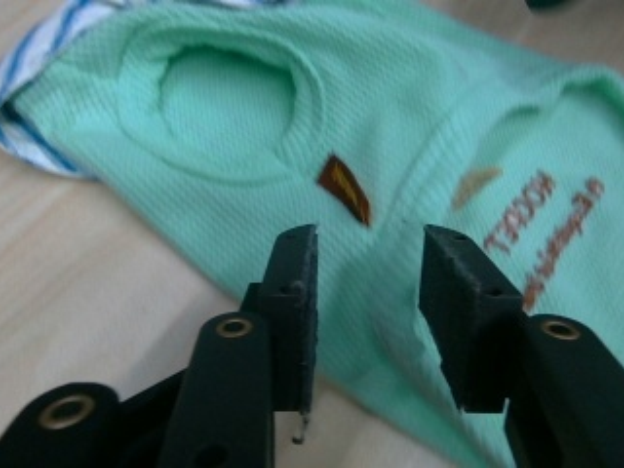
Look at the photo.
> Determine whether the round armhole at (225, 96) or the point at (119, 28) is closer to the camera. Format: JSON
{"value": "point at (119, 28)"}
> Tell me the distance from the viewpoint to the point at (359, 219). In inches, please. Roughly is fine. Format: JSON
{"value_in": 5}
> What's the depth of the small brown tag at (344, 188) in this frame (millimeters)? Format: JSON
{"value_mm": 138}
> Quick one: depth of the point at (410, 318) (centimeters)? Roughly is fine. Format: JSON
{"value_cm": 12}
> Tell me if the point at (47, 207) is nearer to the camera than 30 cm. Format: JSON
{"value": true}
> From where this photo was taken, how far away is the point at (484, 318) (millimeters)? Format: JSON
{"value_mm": 72}
